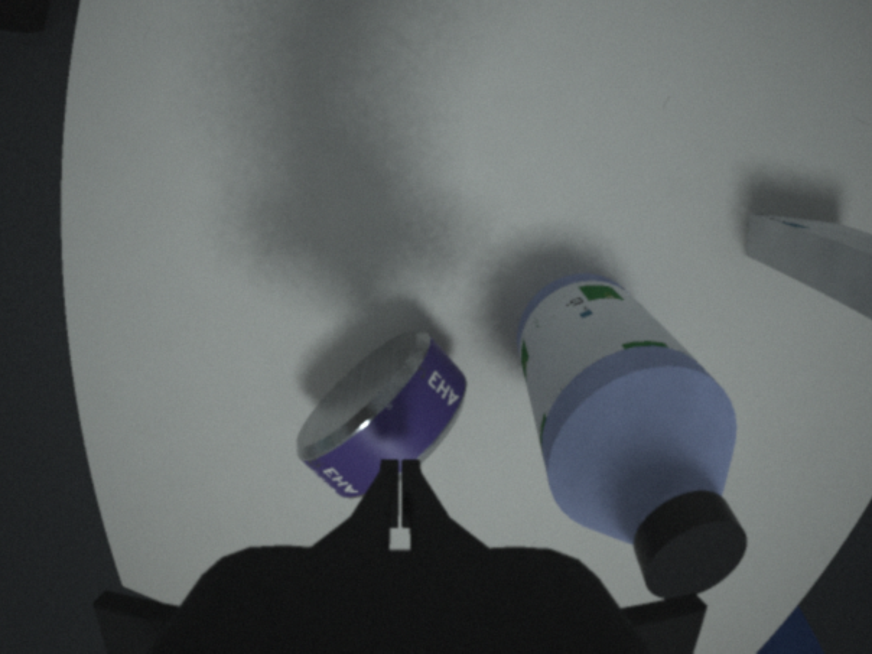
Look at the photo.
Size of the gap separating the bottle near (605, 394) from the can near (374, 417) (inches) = 1.1
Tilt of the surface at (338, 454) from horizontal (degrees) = 8
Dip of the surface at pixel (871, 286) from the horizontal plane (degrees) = 90
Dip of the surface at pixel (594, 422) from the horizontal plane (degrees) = 56
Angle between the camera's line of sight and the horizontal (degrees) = 69
